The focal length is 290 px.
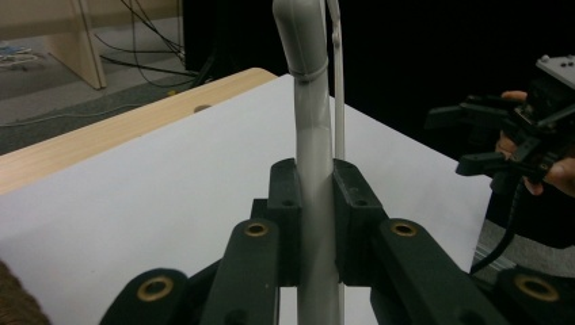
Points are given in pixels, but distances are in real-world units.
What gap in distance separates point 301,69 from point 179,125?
0.439m

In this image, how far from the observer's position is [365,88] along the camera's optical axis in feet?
3.611

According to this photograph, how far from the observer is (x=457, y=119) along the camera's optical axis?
0.334 meters

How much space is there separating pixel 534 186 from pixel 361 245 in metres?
0.321

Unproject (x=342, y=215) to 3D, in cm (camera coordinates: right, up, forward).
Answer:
(1.6, -1.6, 8.4)

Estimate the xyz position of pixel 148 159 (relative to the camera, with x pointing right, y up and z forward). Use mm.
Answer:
(-201, 4, 428)

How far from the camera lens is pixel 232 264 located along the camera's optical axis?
59 millimetres

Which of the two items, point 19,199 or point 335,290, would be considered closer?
point 335,290

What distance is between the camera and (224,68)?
1.538 metres

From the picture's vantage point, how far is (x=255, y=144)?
49.9 centimetres

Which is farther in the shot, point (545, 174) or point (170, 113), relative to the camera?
point (170, 113)

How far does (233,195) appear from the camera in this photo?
1.346ft

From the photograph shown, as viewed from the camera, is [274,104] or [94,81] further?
[94,81]

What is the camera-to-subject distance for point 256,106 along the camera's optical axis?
58.5cm

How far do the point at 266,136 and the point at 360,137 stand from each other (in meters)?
0.187

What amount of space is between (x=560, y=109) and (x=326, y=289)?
333mm

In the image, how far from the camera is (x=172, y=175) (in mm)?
415
